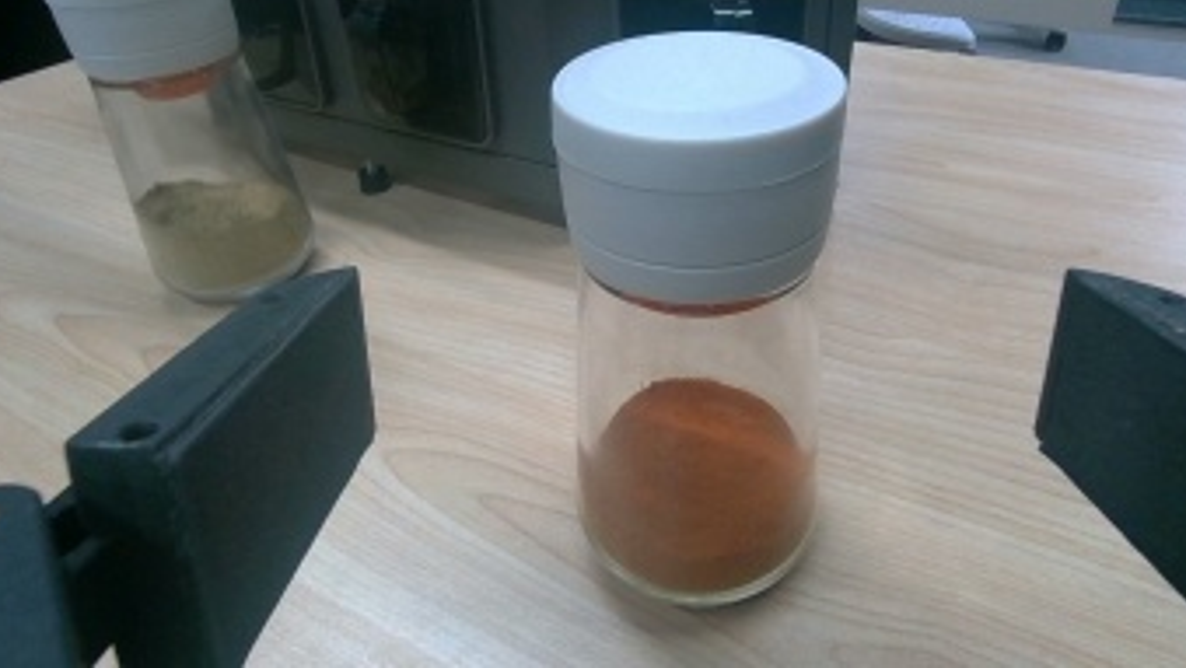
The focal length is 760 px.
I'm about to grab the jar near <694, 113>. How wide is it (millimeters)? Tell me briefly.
The span of the jar near <694, 113> from edge to edge is 49 mm.
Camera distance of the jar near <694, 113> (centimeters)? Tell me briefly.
Seen from the camera, the jar near <694, 113> lies at a depth of 12 cm.
